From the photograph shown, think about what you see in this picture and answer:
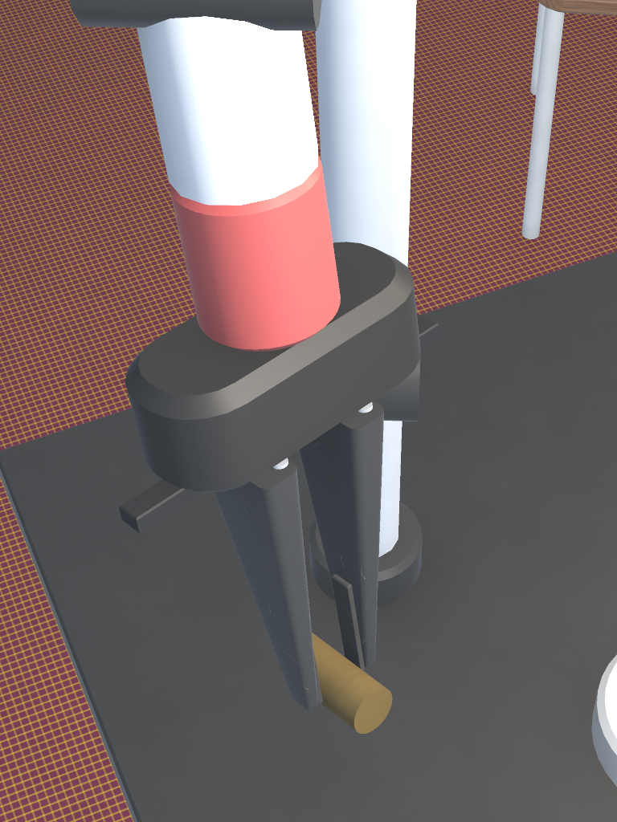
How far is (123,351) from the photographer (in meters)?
2.423

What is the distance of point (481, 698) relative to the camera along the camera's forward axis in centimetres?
94.8

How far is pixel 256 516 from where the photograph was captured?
481 mm

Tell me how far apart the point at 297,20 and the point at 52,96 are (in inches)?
100.47

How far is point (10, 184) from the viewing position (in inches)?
105.93

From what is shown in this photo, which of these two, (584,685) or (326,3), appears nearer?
(326,3)

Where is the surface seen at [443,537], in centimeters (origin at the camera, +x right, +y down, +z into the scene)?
(8.8, 8.2, 102.9)

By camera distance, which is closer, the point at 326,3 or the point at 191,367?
the point at 191,367

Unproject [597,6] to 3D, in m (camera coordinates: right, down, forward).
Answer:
(0.404, -0.567, 2.226)

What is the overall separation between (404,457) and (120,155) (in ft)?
5.804

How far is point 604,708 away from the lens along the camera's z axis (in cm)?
90.2

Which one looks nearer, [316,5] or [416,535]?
[316,5]

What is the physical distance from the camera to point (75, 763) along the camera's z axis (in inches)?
76.92

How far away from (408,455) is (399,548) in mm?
111

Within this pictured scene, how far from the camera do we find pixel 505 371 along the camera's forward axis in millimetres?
1126

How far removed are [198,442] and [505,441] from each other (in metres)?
0.662

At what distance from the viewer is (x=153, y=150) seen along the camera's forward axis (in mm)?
2742

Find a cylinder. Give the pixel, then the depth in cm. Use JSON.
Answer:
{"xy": [349, 689], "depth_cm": 54.5}
